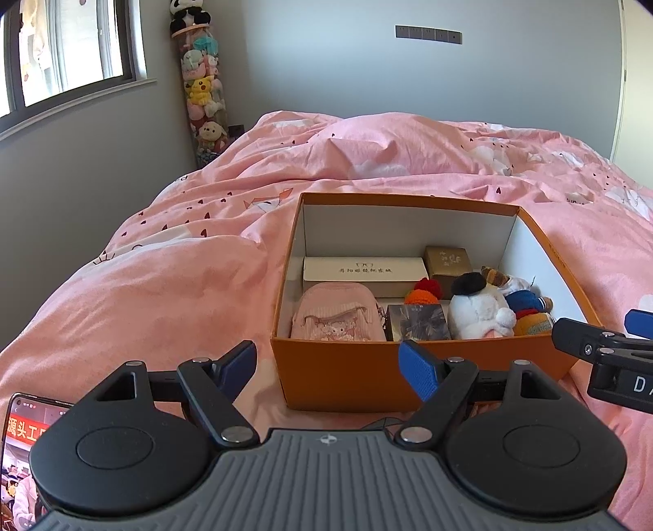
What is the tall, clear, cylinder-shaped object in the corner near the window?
It is a see-through container filled with plush toys.
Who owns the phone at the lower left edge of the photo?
I can't tell who owns the phone from this photo.
Find out if the crumpled pink duvet near column 184, row 266 is farther than 12 centimetres from the camera
Yes
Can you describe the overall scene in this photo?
The photo shows a bedroom with pale grey walls and a bed covered in pink printed bedding. An open container holding several small items sits on the bed, with a dark gripper in the foreground. A window is at the upper left.
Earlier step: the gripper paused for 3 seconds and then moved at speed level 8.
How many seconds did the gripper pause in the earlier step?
The gripper paused for 3 seconds.
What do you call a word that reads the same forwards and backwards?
A word that reads the same in both directions is called a palindrome.
